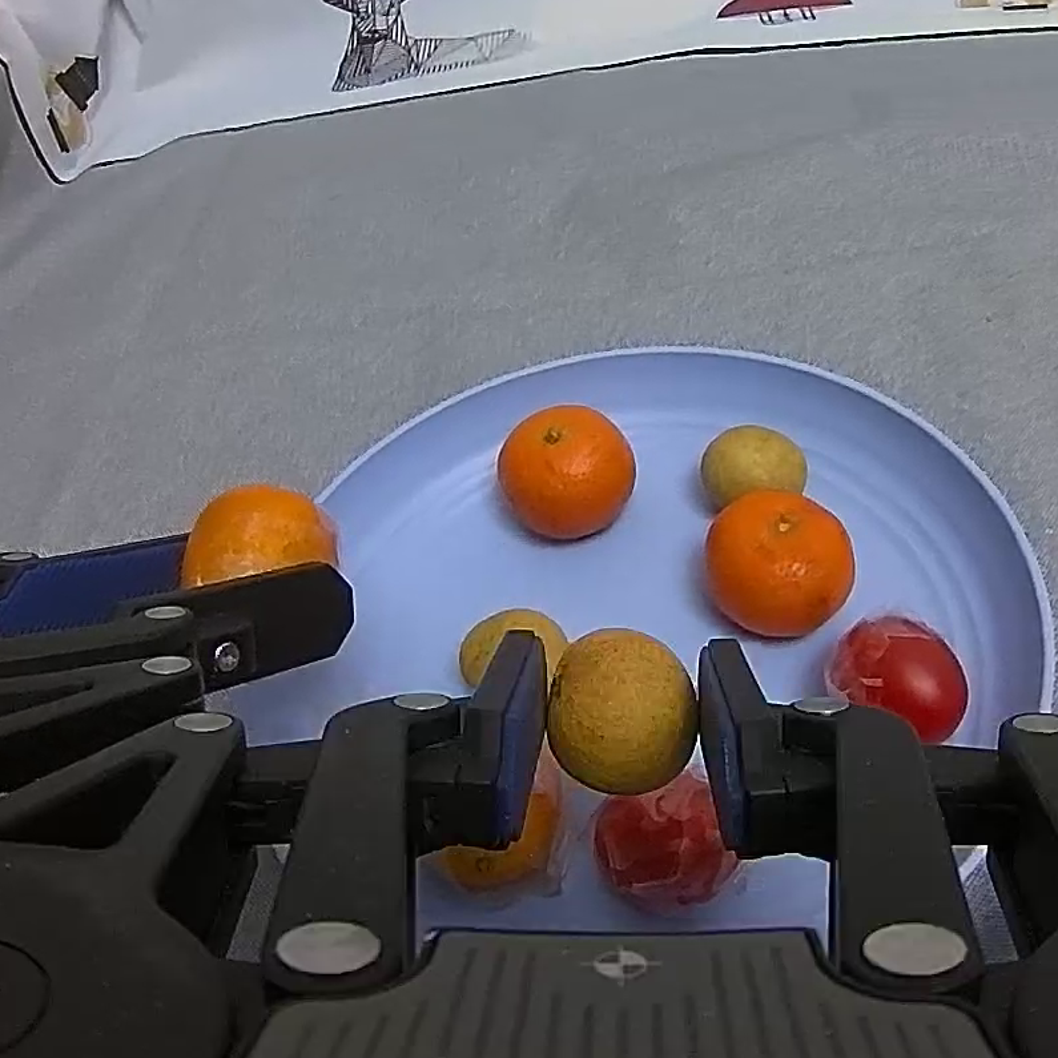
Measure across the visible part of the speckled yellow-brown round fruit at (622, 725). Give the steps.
Physical size ≈ 2.2 cm
Edges: (622, 630), (622, 793)
Size in the image = 793 − 630 = 163 px
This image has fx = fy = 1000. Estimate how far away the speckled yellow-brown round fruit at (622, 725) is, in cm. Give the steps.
Distance from the camera = focal length × physical size ÷ size in the image = 1000 × 2.2 ÷ 163 = 13.5 cm
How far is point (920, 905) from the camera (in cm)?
6.3
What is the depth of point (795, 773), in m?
0.096
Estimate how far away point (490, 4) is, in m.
0.594
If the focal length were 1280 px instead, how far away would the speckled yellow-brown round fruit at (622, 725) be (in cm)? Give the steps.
Distance from the camera = focal length × physical size ÷ size in the image = 1280 × 2.2 ÷ 163 = 17.3 cm
